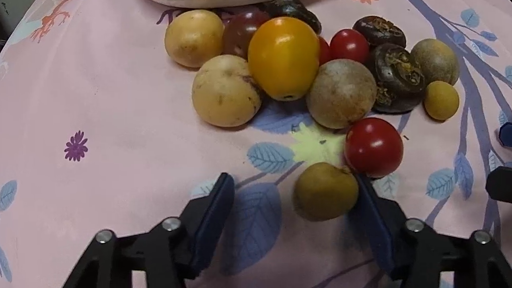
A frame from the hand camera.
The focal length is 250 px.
> Slicing the image top to bottom at a point between the big yellow tomato at (284, 47) and the red tomato at (372, 142), would the big yellow tomato at (284, 47) be in the right or left half?
left
> Sliding a ruler held flat across the picture from its bottom edge upward, which of the big yellow tomato at (284, 47) or the red tomato at (372, 142) does the ruler reach first?
the red tomato
> If the big yellow tomato at (284, 47) slid steadily rightward across the picture while the red tomato at (372, 142) stayed put, would their side-to-side gap shrink at first?
yes
